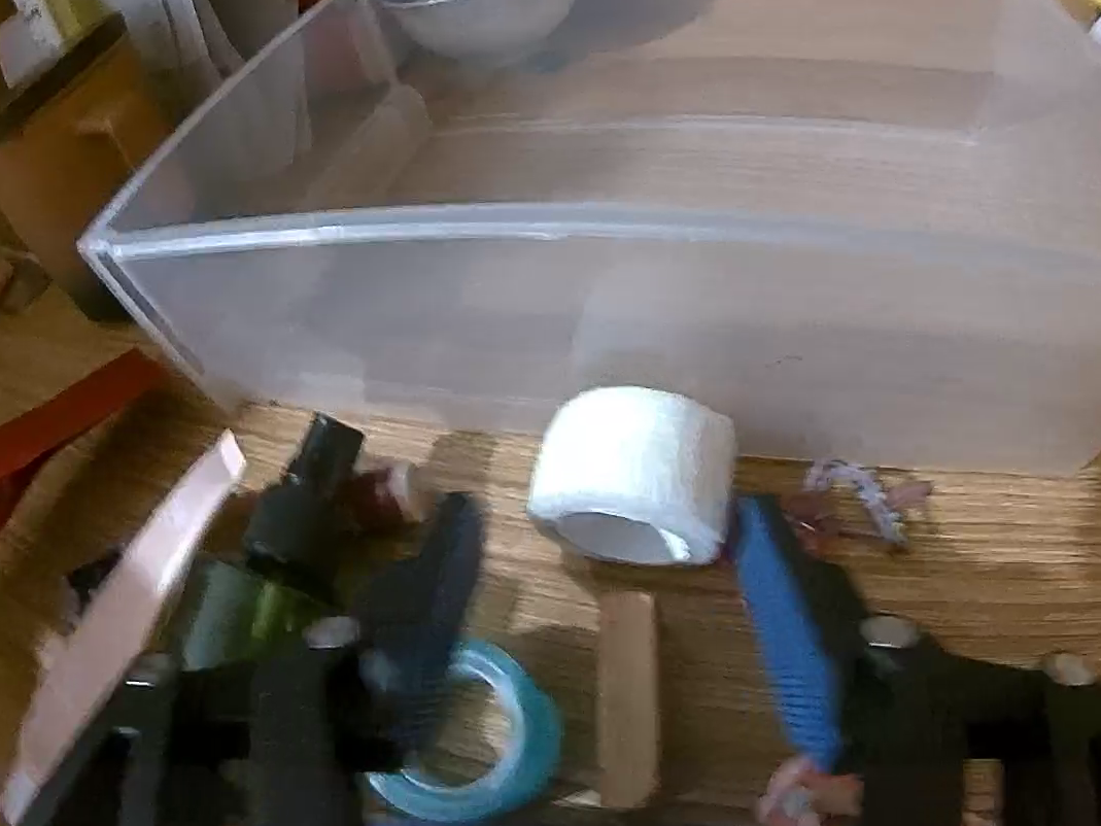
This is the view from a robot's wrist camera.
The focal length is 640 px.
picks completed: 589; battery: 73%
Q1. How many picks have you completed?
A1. I have completed 589 picks.

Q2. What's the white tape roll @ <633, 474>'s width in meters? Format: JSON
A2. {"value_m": 0.037}

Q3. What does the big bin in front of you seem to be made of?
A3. It seems to be made of clear plastic.

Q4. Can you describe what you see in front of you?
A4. A white roll sits between my gripper's jaws on a wood-grain surface, beside a clear bin and among scattered small items such as a teal ring and a flat brown stick.

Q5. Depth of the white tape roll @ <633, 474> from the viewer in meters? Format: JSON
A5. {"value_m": 0.107}

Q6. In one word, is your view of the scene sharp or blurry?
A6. Blurry

